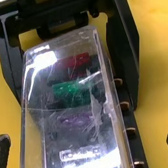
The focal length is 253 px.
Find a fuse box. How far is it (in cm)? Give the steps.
Pixel: (119, 128)
Opposite edges: (20, 164), (128, 139)
Span in the image = √((128 − 20)² + (164 − 139)²) = 111 px
Real span ≈ 4.6 cm
Depth = focal length × real span ÷ span in the image = 253 × 4.6 ÷ 111 = 10.5 cm
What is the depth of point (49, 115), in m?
0.118
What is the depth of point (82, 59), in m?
0.123
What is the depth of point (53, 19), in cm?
16.7
